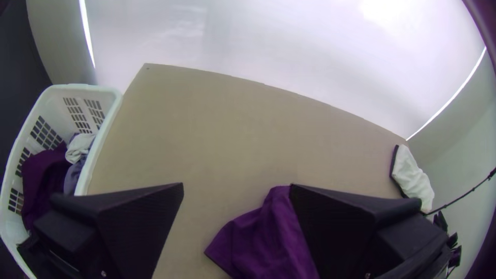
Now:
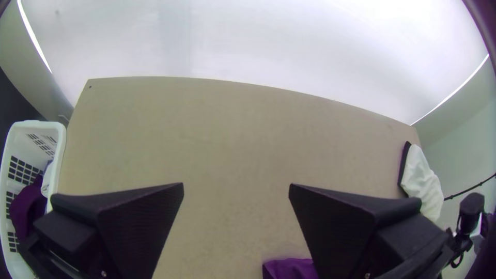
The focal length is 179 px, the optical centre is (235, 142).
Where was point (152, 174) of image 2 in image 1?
[207, 134]
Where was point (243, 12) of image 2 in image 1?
[275, 36]
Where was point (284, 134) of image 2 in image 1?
[301, 122]
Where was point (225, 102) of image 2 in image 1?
[260, 96]
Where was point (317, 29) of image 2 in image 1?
[325, 53]
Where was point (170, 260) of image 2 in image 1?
[216, 201]
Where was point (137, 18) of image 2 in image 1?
[195, 25]
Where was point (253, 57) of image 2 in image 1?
[277, 71]
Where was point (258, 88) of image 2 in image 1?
[282, 91]
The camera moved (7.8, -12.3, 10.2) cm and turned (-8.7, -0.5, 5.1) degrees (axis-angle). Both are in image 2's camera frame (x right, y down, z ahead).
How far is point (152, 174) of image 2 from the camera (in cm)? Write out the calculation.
Match in image 1: (207, 134)
Lens distortion: too large to triangulate
Depth ≈ 26.9 cm
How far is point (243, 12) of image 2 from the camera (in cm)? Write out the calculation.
Match in image 1: (275, 36)
Lens distortion: too large to triangulate
Depth ≈ 31.1 cm
